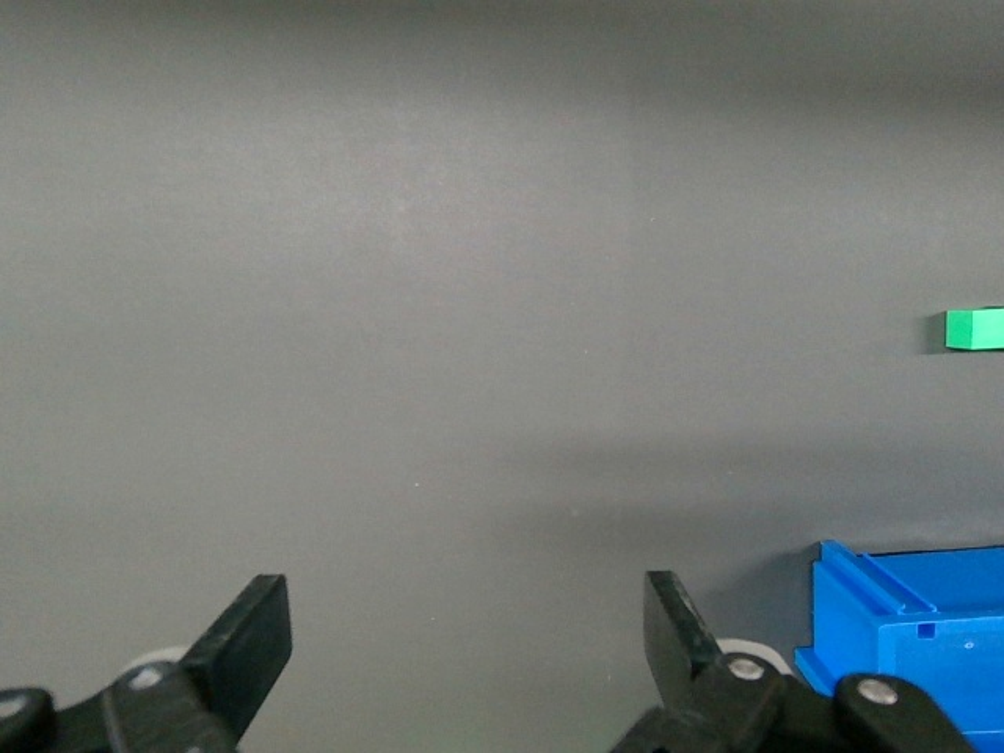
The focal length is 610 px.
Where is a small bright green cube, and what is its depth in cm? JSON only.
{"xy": [970, 328], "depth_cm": 54.1}
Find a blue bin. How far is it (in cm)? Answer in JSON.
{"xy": [918, 618], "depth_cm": 46.1}
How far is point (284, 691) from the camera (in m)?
0.638
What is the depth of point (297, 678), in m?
0.636
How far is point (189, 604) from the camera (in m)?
0.626
